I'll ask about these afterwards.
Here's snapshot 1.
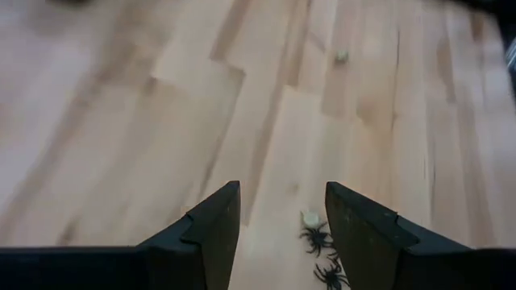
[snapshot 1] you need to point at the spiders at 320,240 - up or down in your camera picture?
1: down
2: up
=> 1
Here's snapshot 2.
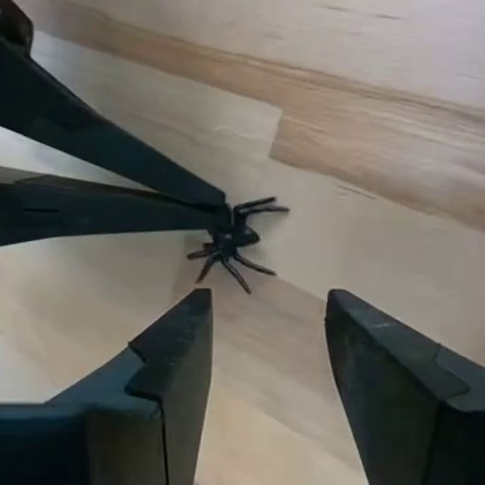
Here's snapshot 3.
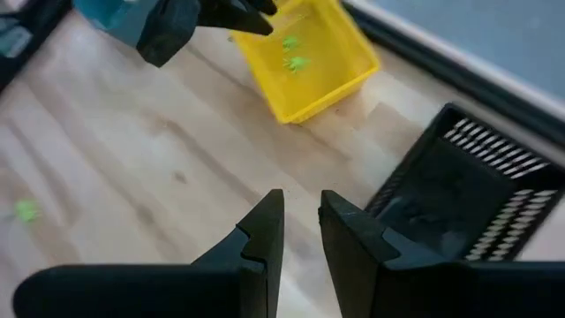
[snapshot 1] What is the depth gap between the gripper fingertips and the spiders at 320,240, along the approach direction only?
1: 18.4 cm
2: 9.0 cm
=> 2
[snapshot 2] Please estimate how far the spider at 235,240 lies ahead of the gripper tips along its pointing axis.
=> 2.3 cm
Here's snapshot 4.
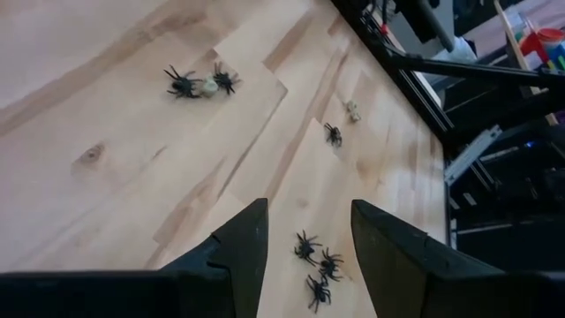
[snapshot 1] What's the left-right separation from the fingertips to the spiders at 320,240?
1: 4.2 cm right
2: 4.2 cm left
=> 1
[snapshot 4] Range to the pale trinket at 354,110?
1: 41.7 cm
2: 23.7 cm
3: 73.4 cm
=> 1
